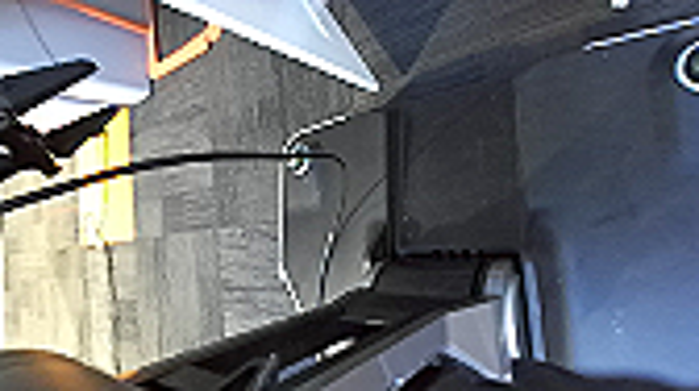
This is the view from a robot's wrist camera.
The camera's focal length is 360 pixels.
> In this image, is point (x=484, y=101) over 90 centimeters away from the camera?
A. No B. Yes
A
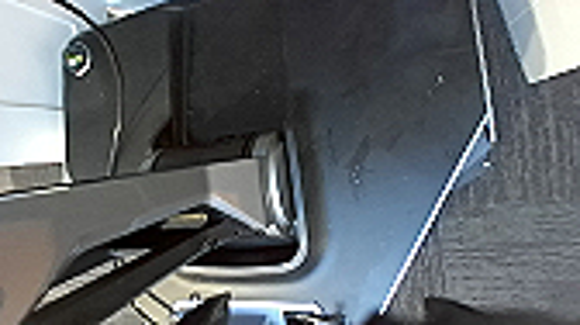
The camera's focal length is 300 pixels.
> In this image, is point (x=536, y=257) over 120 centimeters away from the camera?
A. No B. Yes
A
